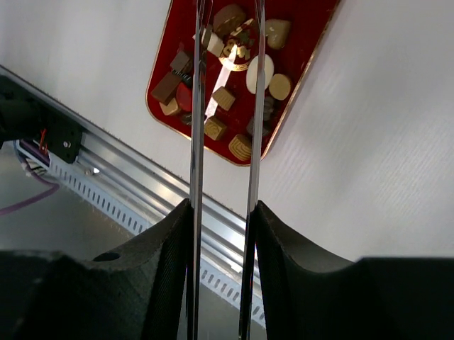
- Measure longest side of the chocolate near <163, 92>.
[a] 2.3 cm [b] 3.6 cm
- b
- How much jaw opening does the chocolate near <163, 92> require?
[a] 0.6 cm [b] 0.3 cm [c] 2.3 cm [d] 1.2 cm
- c
- Along the viewing direction, how far away is the brown block near <215, 127>?
[a] 109.5 cm [b] 59.1 cm [c] 17.2 cm [d] 31.9 cm
- d
